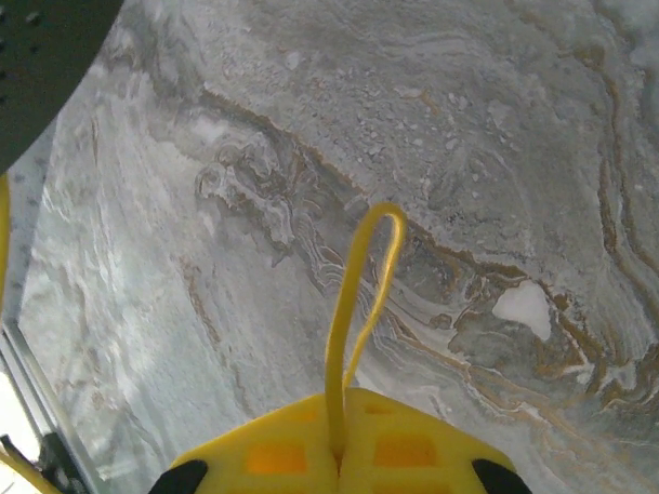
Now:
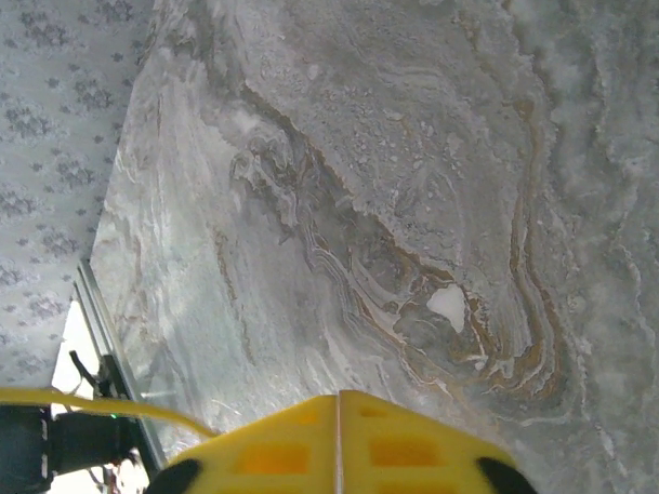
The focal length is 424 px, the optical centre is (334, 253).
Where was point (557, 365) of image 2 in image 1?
out of view
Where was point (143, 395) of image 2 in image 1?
[103, 476]
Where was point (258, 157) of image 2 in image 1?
[230, 168]
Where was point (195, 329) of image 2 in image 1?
[167, 385]
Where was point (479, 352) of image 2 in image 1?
[581, 361]
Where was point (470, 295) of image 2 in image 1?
[553, 291]
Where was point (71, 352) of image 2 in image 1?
[2, 437]
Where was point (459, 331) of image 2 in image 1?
[545, 338]
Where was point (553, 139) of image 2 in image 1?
[639, 85]
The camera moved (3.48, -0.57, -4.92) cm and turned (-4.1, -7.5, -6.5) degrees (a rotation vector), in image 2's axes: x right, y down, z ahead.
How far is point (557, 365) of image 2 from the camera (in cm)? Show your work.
Match in image 1: out of view, so can't triangulate
Depth ~ 16.0 cm
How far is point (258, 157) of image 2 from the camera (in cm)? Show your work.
Match in image 1: (230, 168)
Lens distortion: small
Corrected for the turn = (230, 168) rotated by (4.1, 7.5, 6.5) degrees = (298, 130)
Parallax in x = 298 - 258 = 40 px
Pixels from centre = 298 - 334 = -36 px
Depth = (focal length * move right - pixels from centre * move ahead) / parallax = (424 * 3.48 - (-36) * (-4.92)) / 40 = (1475.52 - 177.12) / 40 = 1298.4 / 40 = 32.5 cm
